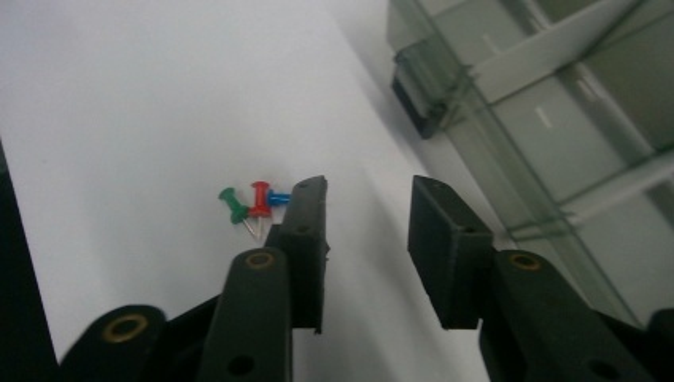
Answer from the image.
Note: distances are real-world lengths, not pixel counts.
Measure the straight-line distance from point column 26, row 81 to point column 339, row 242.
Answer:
about 16.3 centimeters
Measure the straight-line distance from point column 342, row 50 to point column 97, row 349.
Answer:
about 13.6 centimeters
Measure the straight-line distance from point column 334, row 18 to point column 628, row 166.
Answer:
about 13.2 centimeters
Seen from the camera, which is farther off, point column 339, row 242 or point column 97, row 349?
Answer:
point column 339, row 242
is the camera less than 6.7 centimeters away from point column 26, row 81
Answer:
no
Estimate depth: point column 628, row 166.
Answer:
about 12.8 centimeters
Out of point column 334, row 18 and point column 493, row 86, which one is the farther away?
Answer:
point column 334, row 18
